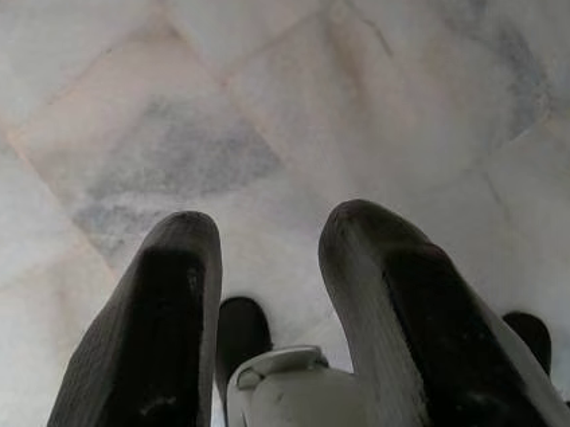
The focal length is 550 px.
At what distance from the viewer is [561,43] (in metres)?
0.751

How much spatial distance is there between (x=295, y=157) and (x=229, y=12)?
21.1cm

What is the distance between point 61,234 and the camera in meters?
0.653

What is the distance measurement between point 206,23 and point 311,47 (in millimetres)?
140

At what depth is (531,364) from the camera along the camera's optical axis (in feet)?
0.219

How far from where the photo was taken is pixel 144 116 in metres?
0.676

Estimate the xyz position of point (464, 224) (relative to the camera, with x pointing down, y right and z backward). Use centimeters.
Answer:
(1.4, 22.5, -71.1)

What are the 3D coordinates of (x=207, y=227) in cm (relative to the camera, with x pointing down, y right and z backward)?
(0.3, -1.5, -10.4)

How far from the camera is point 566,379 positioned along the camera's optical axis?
0.715 meters

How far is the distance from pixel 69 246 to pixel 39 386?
17.0cm

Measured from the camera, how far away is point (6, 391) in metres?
0.634

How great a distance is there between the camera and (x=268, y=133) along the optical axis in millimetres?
692

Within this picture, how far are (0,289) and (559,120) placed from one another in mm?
743

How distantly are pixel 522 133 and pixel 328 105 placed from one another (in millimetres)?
254

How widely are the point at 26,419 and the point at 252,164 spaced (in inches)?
16.22

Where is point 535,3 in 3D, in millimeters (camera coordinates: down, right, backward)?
(-285, 338, -754)

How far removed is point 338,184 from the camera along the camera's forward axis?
69.7cm

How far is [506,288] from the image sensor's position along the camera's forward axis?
28.06 inches

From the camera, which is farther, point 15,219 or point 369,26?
point 369,26
